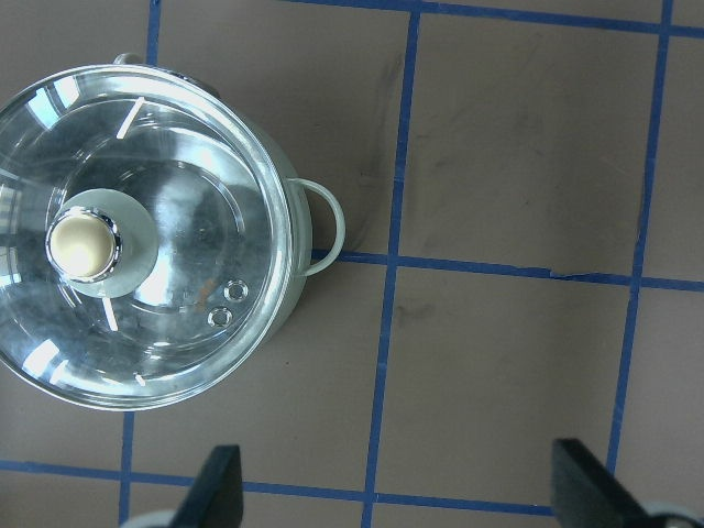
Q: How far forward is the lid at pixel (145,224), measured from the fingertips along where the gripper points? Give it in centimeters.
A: approx. 16.9 centimeters
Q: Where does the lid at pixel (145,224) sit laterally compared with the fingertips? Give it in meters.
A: 0.145 meters to the left
